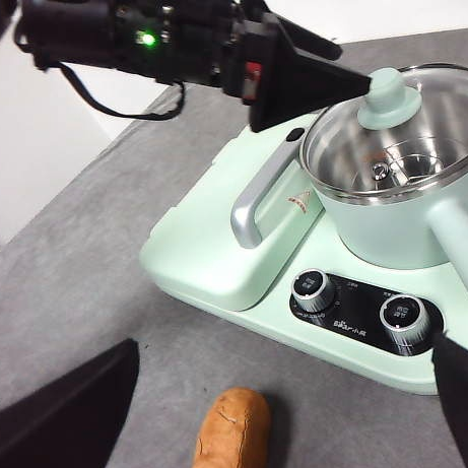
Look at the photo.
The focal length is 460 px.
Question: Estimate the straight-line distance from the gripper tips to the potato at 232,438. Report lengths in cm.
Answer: 26.2

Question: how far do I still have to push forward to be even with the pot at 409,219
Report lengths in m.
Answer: 0.211

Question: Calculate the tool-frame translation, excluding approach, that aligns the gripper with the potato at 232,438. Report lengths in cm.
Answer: 4.1 left / 19.5 down

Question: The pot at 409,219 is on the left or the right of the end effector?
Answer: right

